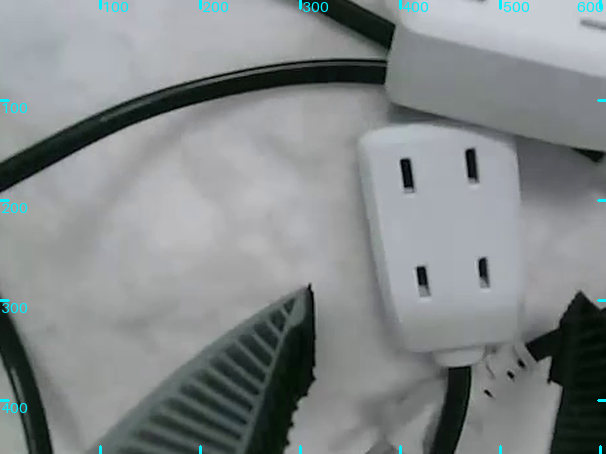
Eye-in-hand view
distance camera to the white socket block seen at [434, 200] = 10.6 centimetres
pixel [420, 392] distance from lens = 14.4 centimetres
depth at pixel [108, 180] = 12.6 centimetres
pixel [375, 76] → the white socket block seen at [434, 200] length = 2.5 centimetres
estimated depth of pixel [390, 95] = 9.7 centimetres
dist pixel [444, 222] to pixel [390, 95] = 2.6 centimetres
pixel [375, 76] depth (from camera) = 10.9 centimetres
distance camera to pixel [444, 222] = 10.8 centimetres
